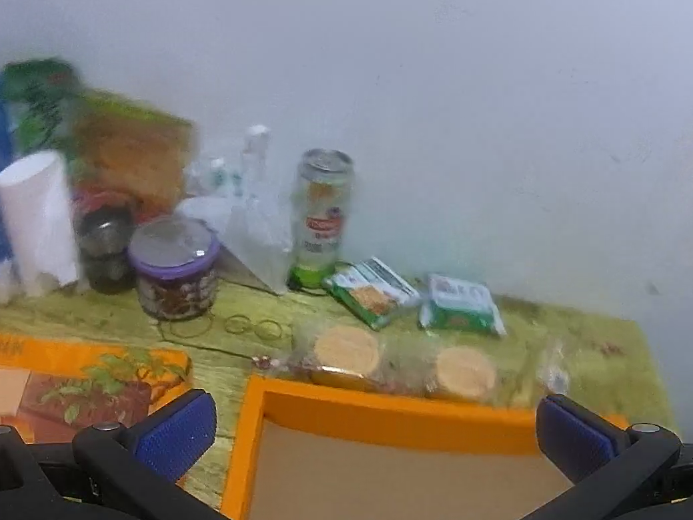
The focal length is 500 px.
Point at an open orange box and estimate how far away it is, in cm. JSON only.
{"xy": [394, 407], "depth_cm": 42.3}
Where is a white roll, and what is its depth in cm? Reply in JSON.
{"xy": [35, 220], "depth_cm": 45.2}
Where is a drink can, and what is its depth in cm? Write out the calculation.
Location: (323, 216)
Edge pixels: (312, 291), (328, 149)
Apparent span = √((328 − 312)² + (291 − 149)²) = 143 px
Physical span ≈ 17.0 cm
Distance from the camera = focal length × physical span ÷ apparent span = 500 × 17.0 ÷ 143 = 59.4 cm
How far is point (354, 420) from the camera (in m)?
0.43
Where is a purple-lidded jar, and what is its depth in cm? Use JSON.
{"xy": [174, 268], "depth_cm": 48.2}
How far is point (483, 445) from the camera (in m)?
0.45
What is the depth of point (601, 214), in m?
0.58
